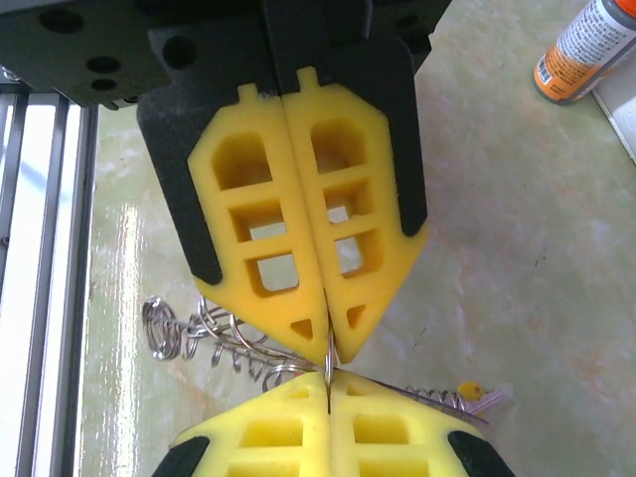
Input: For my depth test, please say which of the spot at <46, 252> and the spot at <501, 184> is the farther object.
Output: the spot at <501, 184>
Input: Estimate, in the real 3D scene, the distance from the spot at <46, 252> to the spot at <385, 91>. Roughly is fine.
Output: 0.28 meters
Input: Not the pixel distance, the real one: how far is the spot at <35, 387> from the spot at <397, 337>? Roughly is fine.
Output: 0.23 meters
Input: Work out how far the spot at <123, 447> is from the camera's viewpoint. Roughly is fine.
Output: 0.23 meters
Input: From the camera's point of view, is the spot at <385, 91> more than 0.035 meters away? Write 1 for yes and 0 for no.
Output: 1
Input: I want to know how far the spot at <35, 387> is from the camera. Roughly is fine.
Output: 0.24 meters
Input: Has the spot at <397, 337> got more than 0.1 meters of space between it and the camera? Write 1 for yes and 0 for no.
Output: 1
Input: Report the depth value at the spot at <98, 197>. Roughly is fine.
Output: 0.28 meters
